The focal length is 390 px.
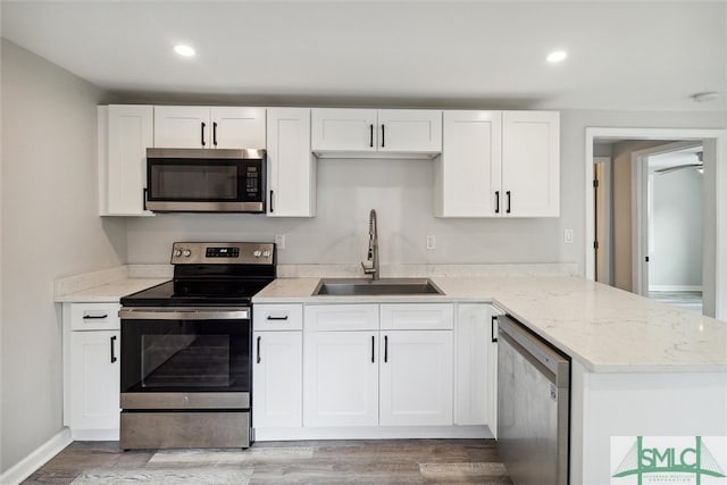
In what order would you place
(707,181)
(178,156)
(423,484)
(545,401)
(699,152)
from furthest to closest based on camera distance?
(699,152) → (707,181) → (178,156) → (423,484) → (545,401)

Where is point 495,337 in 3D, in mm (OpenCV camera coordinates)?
(777, 560, 2275)

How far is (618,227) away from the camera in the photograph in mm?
4461

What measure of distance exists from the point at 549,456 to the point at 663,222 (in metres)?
8.32

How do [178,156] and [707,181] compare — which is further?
[707,181]

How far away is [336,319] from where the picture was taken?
7.45 ft

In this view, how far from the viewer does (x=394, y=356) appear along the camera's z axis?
228 cm

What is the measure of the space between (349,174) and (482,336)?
4.93ft

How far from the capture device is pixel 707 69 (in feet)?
7.45

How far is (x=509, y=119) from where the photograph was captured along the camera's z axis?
2652mm

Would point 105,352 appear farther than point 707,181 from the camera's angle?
No

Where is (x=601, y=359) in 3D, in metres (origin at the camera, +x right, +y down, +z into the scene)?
(0.74, 0.36, 1.21)

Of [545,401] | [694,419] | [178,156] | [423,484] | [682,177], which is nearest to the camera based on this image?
[694,419]

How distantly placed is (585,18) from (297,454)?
263 centimetres

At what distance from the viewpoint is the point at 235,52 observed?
2066 mm

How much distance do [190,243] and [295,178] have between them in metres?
0.95

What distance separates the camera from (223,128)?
2.60 meters

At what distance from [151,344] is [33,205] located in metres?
0.97

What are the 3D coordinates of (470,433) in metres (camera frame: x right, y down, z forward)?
(0.66, 1.17, 2.37)

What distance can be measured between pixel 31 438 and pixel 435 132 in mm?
2928

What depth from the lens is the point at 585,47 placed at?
198 cm

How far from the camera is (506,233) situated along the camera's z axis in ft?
9.96

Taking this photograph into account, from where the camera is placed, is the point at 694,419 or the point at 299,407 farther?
the point at 299,407
